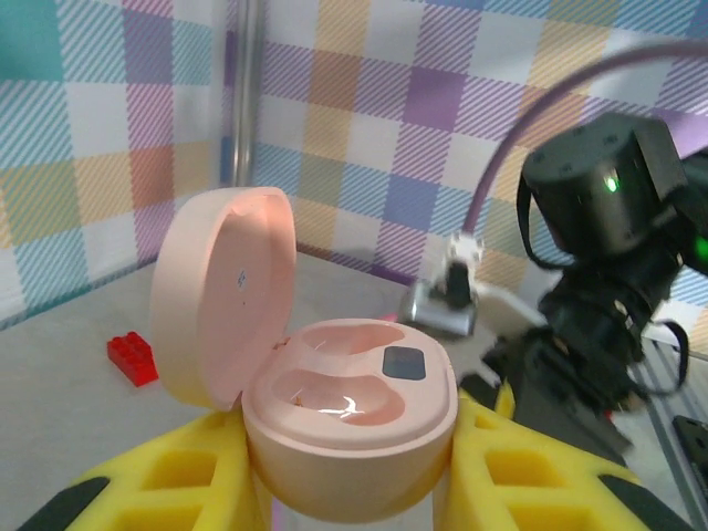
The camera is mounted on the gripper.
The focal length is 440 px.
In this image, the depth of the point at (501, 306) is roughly 24.8 centimetres.
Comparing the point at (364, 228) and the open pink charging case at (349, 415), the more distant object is the point at (364, 228).
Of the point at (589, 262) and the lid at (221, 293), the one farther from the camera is the point at (589, 262).
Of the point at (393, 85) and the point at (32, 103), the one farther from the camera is the point at (393, 85).
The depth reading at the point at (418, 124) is 72.2 centimetres.
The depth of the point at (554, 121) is 65.1 centimetres.
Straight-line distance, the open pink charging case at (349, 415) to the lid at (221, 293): 3.1 centimetres.
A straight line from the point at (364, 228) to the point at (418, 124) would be 21.0 centimetres long.
